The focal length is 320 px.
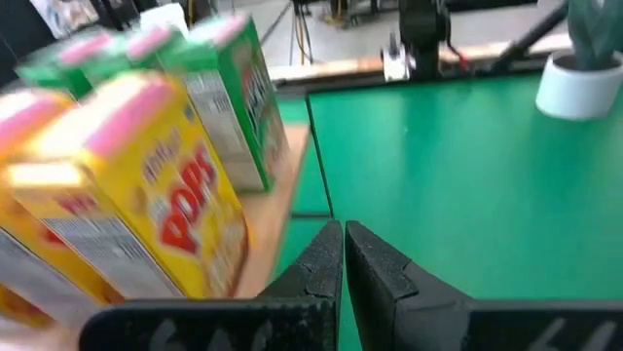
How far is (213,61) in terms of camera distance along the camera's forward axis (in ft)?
0.62

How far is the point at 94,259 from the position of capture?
0.14 metres

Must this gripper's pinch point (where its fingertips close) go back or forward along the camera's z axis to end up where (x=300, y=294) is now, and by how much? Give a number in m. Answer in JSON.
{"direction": "back", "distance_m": 0.050}

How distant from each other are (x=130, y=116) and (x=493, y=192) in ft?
1.38

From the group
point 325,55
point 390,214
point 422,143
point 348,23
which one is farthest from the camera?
point 348,23

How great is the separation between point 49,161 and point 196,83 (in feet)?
0.35

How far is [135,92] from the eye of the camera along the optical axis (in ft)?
0.43

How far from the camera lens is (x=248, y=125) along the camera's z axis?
8.78 inches

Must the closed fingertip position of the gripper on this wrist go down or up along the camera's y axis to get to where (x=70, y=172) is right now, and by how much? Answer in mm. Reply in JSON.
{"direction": "up", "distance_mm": 21}

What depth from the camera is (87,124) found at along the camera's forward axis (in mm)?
116

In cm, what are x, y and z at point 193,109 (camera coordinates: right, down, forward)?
(-6.0, -3.4, 15.7)

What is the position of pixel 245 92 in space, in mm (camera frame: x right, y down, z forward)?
(-48, -60, 219)

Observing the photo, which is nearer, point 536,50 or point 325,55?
point 536,50

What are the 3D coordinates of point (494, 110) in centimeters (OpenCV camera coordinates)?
(31.2, -11.7, 54.1)

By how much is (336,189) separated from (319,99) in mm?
286

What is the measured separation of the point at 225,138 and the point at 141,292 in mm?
112

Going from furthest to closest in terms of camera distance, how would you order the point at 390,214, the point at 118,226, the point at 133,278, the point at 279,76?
the point at 279,76, the point at 390,214, the point at 133,278, the point at 118,226

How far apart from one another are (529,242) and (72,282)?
1.338ft

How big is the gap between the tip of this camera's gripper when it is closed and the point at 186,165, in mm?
85

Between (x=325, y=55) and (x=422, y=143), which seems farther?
(x=325, y=55)

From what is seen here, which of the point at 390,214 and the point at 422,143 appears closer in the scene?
the point at 390,214

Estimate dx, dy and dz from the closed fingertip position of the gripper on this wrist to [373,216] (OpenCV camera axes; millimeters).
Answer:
(67, 31, 305)

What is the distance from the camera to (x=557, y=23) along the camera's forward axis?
536 millimetres

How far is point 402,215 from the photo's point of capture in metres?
0.41

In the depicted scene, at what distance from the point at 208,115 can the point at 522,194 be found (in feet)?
1.27

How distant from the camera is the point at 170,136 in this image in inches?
5.46

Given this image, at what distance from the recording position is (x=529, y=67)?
60.2 cm
